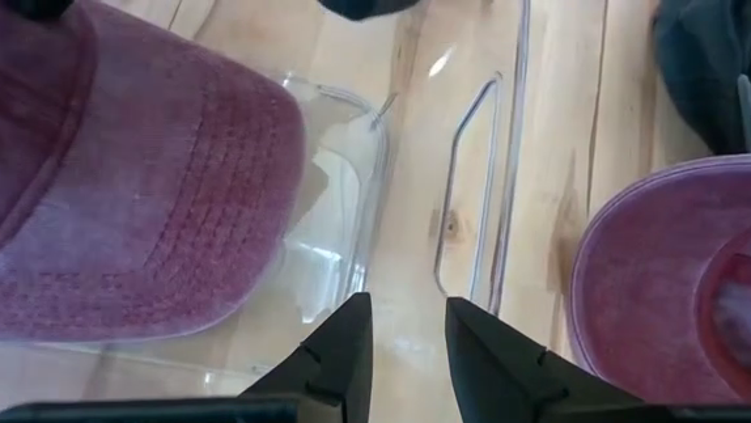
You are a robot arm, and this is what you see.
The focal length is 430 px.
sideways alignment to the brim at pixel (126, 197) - 9.4 cm to the left
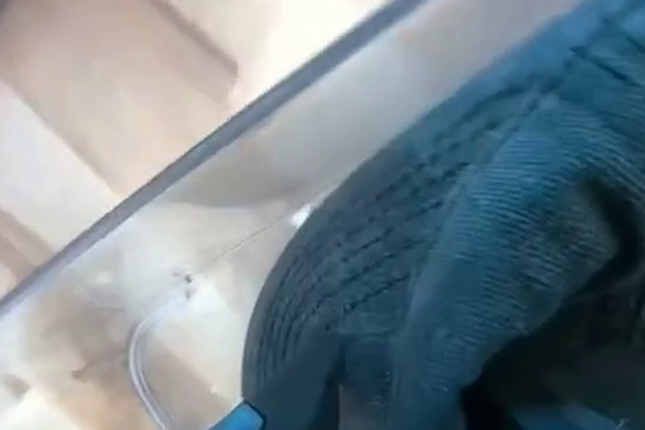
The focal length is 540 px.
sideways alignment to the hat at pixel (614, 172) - 3.1 cm to the right
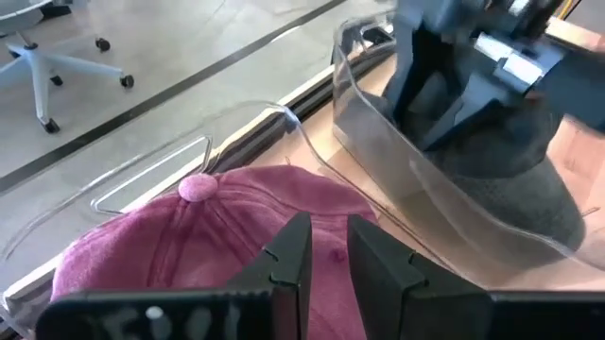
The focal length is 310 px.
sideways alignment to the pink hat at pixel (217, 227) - 5.0 cm to the left
